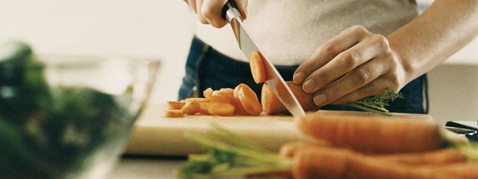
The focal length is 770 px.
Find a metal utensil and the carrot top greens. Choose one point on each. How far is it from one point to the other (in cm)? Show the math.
Metal utensil: at (267, 64), depth ≈ 89.1 cm
Carrot top greens: at (377, 102), depth ≈ 98.2 cm
Gap across the image ≈ 14.9 cm
Depth gap = 98.2 - 89.1 = 9.1 cm
Total distance = √(gap across the image² + depth gap²) = √(14.9² + 9.1²) = 17.5 cm
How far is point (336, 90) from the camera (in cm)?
96.0
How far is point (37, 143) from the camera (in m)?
0.54
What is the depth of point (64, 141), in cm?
53.8
